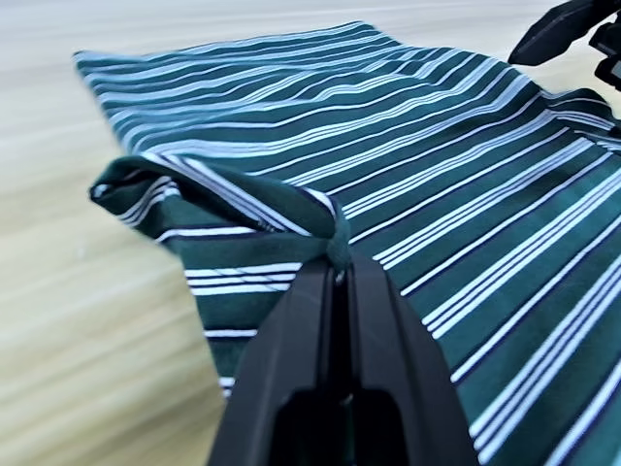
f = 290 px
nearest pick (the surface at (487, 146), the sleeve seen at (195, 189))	the sleeve seen at (195, 189)
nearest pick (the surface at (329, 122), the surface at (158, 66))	the surface at (329, 122)
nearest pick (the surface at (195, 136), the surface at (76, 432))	the surface at (76, 432)
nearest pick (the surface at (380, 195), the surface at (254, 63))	the surface at (380, 195)
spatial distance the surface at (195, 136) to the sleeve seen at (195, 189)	9.0cm
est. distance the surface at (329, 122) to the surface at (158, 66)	15.5cm
